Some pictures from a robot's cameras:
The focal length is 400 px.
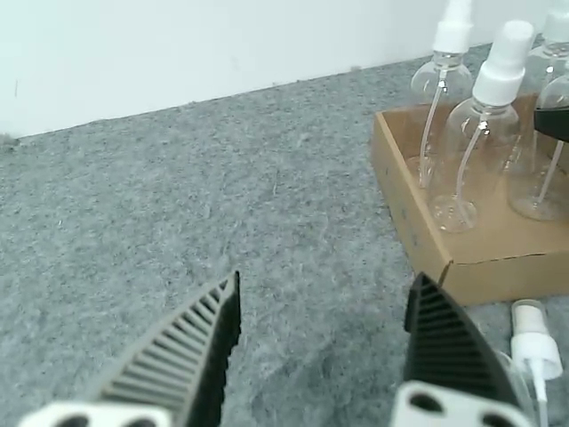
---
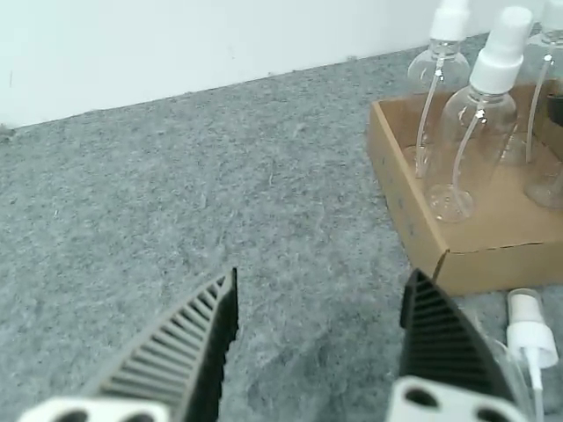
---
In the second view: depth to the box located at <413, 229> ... 247 millimetres
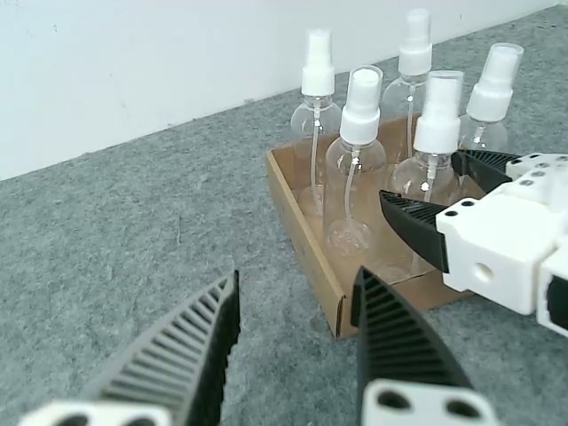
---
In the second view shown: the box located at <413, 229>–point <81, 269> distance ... 219 millimetres
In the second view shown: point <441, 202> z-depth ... 286 millimetres
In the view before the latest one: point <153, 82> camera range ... 433 millimetres
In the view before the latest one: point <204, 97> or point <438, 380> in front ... point <438, 380>
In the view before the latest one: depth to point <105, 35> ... 400 millimetres
